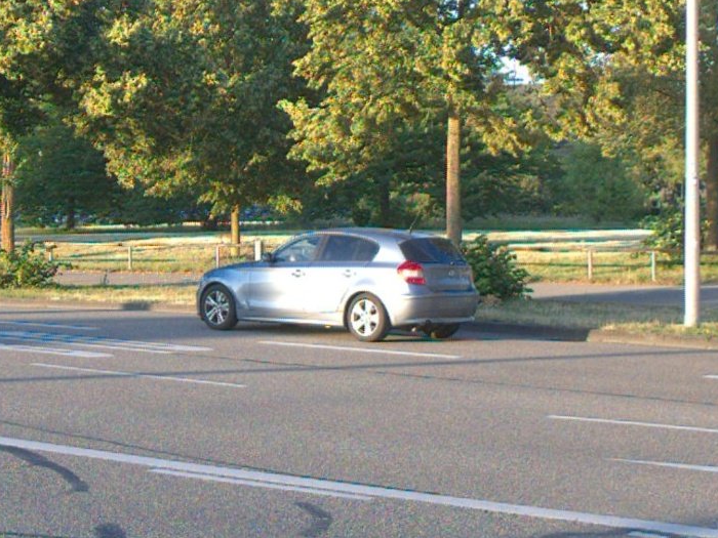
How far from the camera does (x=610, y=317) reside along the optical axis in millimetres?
24600

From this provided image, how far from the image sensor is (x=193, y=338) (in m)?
21.2

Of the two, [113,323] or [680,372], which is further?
[113,323]

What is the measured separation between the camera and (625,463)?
35.8 feet

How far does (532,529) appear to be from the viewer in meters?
8.59

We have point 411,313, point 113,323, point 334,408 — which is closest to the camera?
point 334,408

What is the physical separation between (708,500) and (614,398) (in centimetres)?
553

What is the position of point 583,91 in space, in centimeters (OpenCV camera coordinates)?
(351, -269, 2686)

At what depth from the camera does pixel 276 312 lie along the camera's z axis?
73.9 ft

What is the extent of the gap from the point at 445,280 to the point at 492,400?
21.6 feet

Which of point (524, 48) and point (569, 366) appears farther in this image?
point (524, 48)

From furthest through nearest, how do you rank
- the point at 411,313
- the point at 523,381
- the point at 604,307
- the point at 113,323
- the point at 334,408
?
the point at 604,307 > the point at 113,323 > the point at 411,313 > the point at 523,381 > the point at 334,408

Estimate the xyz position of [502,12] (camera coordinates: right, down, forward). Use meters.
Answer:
(2.20, -3.80, 26.12)

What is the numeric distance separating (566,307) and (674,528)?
18153 mm

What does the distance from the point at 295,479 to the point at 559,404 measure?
4.93 meters

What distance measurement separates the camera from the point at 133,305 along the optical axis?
2838 cm

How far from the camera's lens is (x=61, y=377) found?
620 inches

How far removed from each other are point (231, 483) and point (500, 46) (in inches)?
689

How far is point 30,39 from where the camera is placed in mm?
30395

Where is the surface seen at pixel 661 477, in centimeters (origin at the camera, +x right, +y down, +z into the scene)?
(181, 120, 1047)

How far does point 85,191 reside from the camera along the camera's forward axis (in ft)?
252

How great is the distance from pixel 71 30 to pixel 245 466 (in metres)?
22.9

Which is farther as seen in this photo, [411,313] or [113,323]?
[113,323]
